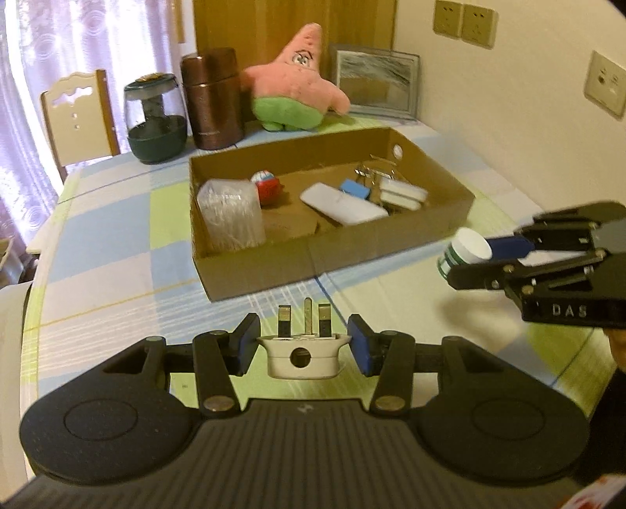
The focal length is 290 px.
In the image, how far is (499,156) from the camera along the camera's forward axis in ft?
1.58

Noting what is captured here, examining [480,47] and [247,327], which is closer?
[247,327]

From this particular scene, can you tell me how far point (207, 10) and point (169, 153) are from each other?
30.6cm

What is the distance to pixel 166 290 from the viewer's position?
11.58 inches

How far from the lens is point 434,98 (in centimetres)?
58.2

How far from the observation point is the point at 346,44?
56.1 cm

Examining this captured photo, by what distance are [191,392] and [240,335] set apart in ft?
0.50

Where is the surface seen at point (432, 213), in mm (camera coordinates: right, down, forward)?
(143, -40, 307)

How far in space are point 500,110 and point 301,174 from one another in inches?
16.60

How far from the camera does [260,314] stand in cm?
28.2

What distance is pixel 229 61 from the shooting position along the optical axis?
43.6cm

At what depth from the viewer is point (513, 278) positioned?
13.6cm

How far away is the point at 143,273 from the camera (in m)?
0.31

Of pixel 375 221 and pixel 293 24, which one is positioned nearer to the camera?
pixel 375 221

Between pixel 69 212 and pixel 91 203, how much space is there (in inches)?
1.94

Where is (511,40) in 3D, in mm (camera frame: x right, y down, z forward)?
(385, -387, 332)

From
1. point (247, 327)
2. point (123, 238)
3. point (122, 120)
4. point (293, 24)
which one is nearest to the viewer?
point (247, 327)

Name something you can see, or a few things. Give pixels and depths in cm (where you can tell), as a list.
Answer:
- cardboard box (313,255): 28.4 cm
- checked tablecloth (117,243): 34.1 cm
- white plug (301,354): 13.0 cm
- clear plastic container (231,213)
- flat white case (344,206): 33.2 cm
